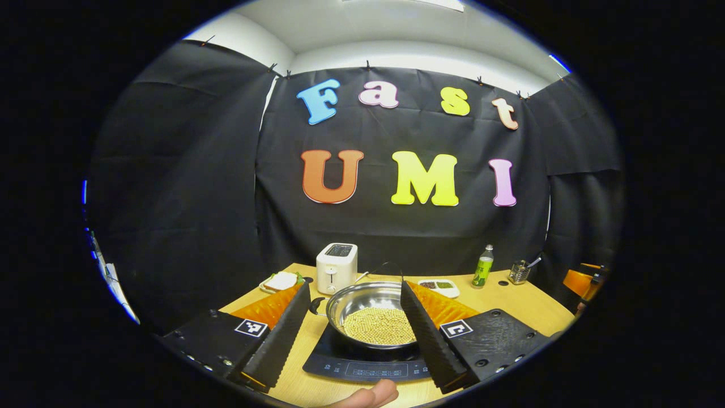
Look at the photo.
Query: Find a steel pot. Give the pixel, then the depth in cm.
Result: (371, 317), 35.0 centimetres
Query: Can you see the green bottle? (Y/N)
Result: Y.
Query: what is distance of the divided dish to the camera
In cm, please. Use a full sentence.
Result: The range from the camera to the divided dish is 59.1 centimetres.
Query: Point to a white toaster, then give the depth in cm.
Result: (336, 267), 54.1 centimetres
